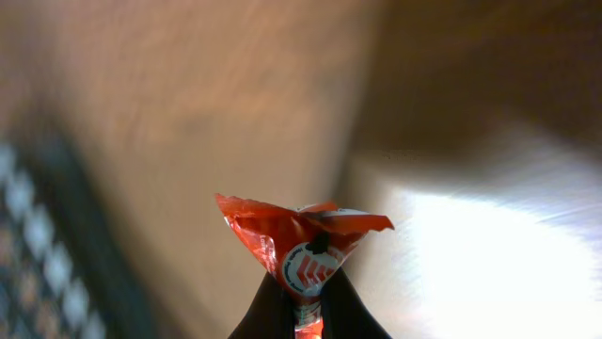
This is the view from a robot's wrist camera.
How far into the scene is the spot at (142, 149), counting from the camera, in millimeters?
about 208mm

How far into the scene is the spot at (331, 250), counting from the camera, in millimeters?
about 74mm

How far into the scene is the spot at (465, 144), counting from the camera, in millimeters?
about 96mm

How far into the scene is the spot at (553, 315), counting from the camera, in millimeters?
about 99mm

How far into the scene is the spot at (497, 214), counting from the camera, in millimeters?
about 98mm

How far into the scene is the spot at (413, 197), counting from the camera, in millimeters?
about 112mm

